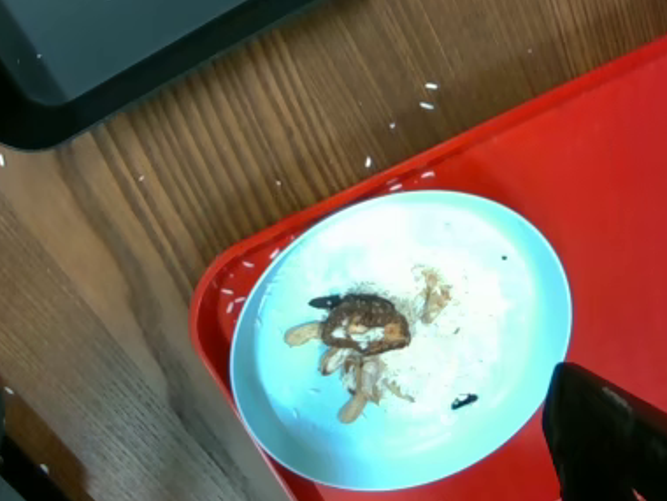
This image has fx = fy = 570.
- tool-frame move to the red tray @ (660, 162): 8 in to the right, 2 in down and 8 in forward.
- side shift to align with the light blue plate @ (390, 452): 3 in to the right.
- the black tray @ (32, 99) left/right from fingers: 4 in to the left.
